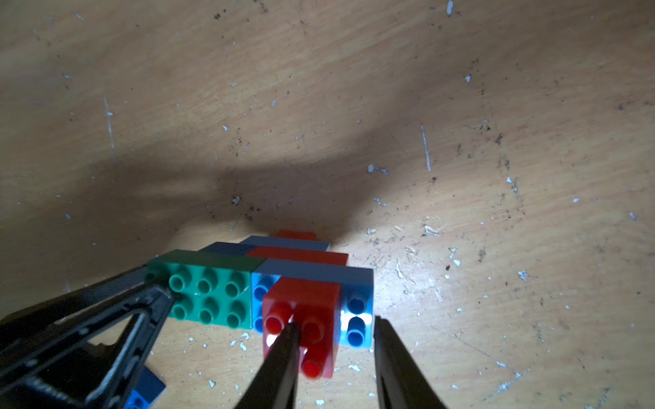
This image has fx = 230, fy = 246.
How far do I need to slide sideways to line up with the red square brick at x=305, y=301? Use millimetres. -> Roughly 11 millimetres to the left.
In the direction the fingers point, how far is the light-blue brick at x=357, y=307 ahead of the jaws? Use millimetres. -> I'd say 13 millimetres.
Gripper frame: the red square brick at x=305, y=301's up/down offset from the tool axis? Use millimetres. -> 14 millimetres up relative to the gripper axis.
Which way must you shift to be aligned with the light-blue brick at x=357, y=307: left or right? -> From what I can see, right.
